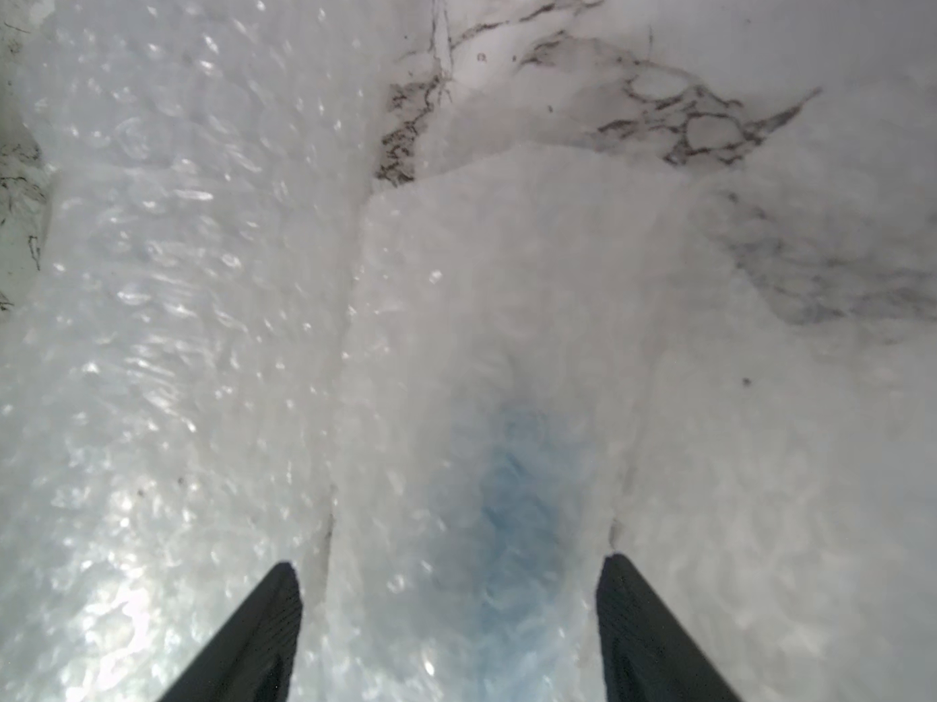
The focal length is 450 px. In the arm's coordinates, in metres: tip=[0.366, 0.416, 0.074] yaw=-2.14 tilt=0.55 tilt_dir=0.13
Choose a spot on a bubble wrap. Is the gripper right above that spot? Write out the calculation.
Bubble wrap: at (205, 62)
Going straight down, the gripper lands at: (502, 491)
Error right in the picture ≈ -0.050 m
Error up in the picture ≈ 0.107 m
Picture right, in the arm's axes = (cos(yaw), sin(yaw)) = (cos(-2.14), sin(-2.14)) = (-0.539, -0.842)
Picture up, in the arm's axes = (-sin(yaw), cos(yaw)) = (0.842, -0.539)
Move = error right × picture right + error up × picture up = -0.050 × (-0.539, -0.842) + 0.107 × (0.842, -0.539) = (0.117, -0.016) m
Goal = tip + move = (0.366, 0.416) + (0.117, -0.016) = (0.483, 0.400) m
Length of the move = √(0.117² + (-0.016)²) = 0.118 m
Lined up (within 0.02 m)? 0.118 ≥ 0.02, so no
